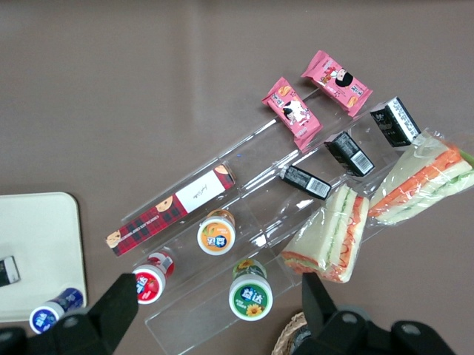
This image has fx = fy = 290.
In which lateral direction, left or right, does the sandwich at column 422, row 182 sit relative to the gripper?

right

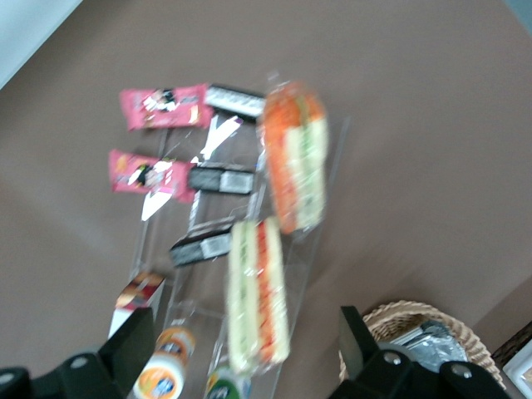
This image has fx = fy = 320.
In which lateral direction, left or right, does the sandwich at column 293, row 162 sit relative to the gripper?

right

